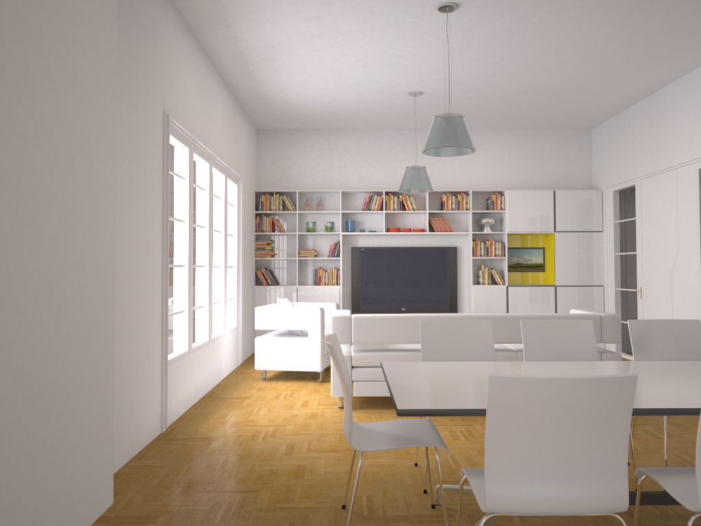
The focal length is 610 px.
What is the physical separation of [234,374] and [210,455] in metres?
3.24

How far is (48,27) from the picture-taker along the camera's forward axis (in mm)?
2597

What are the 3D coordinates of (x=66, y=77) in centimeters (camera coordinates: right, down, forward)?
(-129, -78, 276)

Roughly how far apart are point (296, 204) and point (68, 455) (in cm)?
678

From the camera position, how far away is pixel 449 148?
17.5 ft

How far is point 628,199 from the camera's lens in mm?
9167

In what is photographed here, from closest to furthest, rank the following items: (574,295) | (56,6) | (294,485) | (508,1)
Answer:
(56,6) < (294,485) < (508,1) < (574,295)

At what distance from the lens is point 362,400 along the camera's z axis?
586 centimetres

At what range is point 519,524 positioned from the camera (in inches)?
118

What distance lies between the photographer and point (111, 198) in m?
3.28

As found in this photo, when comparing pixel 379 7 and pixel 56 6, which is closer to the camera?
pixel 56 6

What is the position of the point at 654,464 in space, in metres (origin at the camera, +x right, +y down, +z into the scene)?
(1.96, 1.38, 3.91)

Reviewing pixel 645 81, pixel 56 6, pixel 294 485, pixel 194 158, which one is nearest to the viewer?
pixel 56 6

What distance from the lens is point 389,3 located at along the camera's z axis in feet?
16.8

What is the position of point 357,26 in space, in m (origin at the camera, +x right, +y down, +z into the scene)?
(0.06, -2.06, 5.59)

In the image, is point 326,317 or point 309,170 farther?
point 309,170

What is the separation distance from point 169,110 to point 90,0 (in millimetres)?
1951

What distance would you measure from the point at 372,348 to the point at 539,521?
9.21ft

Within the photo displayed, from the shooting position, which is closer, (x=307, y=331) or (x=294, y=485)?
(x=294, y=485)

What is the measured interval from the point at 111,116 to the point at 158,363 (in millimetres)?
2103

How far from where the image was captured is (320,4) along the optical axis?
16.8ft

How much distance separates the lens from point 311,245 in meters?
9.59

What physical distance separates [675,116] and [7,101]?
23.8ft
